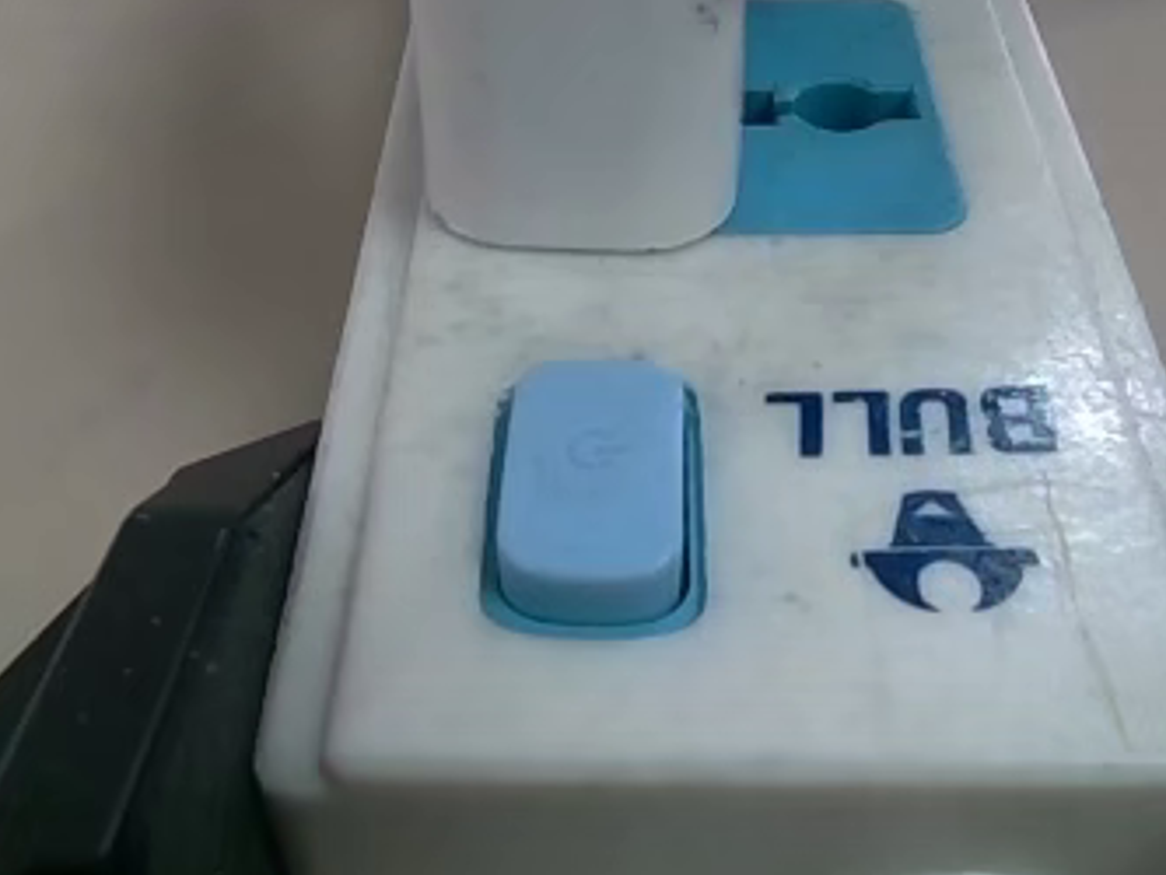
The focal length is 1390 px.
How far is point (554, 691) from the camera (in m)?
0.077
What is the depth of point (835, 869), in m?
0.079
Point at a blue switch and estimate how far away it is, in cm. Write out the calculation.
Pixel: (593, 544)
Edges: (495, 495), (691, 495)
Span in pixels = 691 - 495 = 196 px
True span: about 1.2 cm
Distance from the camera = focal length * true span / span in pixels = 1390 * 1.2 / 196 = 8.5 cm
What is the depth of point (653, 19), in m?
0.087
